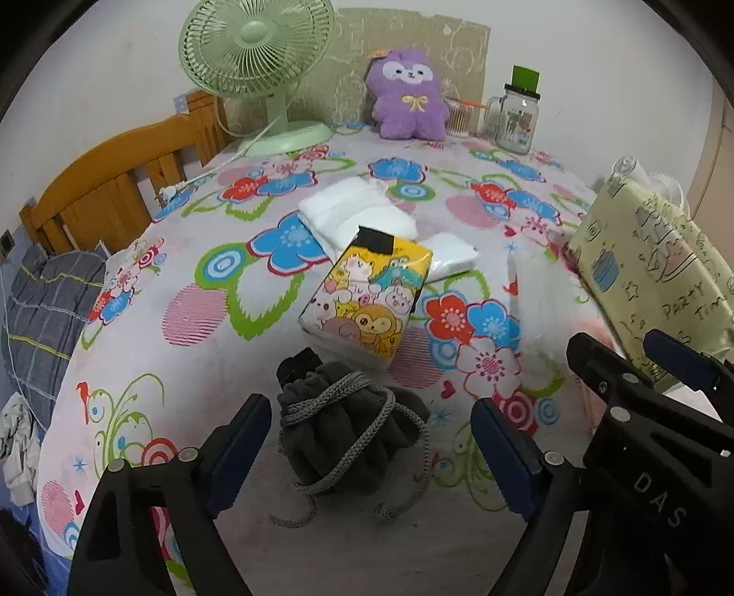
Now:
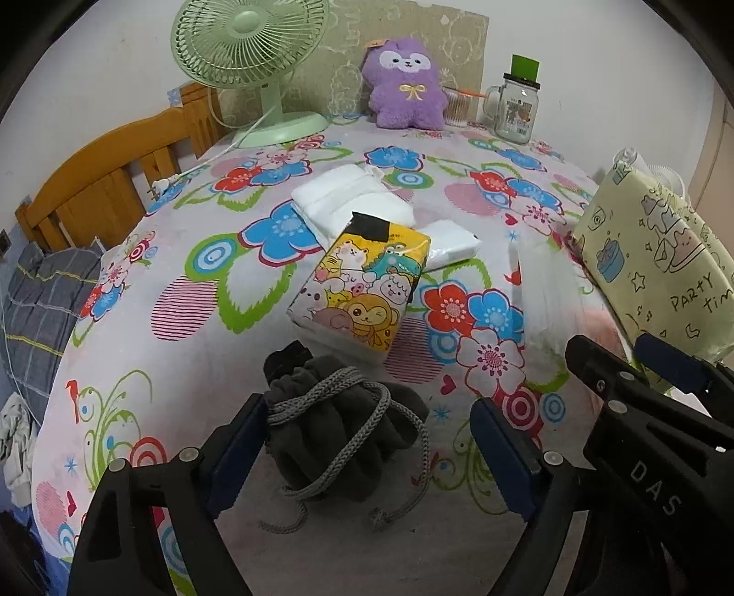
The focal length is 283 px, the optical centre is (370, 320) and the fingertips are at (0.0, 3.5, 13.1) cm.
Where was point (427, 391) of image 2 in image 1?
[428, 395]
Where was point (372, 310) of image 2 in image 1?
[377, 319]
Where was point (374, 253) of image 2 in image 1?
[379, 265]
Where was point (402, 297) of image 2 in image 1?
[405, 308]
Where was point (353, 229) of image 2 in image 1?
[360, 243]
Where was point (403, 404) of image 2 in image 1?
[407, 406]
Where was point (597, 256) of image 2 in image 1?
[592, 266]
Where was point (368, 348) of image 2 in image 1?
[374, 355]
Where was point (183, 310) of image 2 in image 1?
[194, 317]
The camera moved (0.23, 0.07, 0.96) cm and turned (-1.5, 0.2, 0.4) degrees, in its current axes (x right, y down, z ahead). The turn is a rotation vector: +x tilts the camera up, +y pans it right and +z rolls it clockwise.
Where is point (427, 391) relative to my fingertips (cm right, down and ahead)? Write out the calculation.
Match in image 1: (428, 395)
Lens distortion: small
Without the rotation = (428, 395) rotated by (1.5, -0.2, -0.4) degrees = (427, 387)
Disparity in y = 387 - 391 = -4 px, too small to triangulate
Estimated depth ≈ 13.2 cm
Right of the camera ≈ 2.8 cm
Down from the camera ≈ 3.4 cm
Offset = (right, down, depth) - fingertips = (2.8, 3.4, 13.2) - (0.0, 3.5, 13.1) = (2.8, -0.1, 0.1) cm
Would the fingertips close on that exact spot? maybe
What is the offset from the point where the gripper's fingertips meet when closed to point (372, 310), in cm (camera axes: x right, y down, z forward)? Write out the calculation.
Match in image 1: (377, 319)
Lens distortion: small
Without the rotation = (377, 319) rotated by (1.5, -0.2, -0.4) degrees = (376, 312)
Disparity in x = 376 - 372 = 4 px, too small to triangulate
Estimated depth ≈ 12.8 cm
Right of the camera = (x - centre x) * depth / focal length = (372 - 370) * 12.8 / 283 = 0.1 cm
Down from the camera = (y - centre y) * depth / focal length = (310 - 320) * 12.8 / 283 = -0.5 cm
Offset = (right, down, depth) - fingertips = (0.1, -0.5, 12.8) - (0.0, 3.5, 13.1) = (0.1, -4.0, -0.3) cm
Would the fingertips close on that exact spot? no
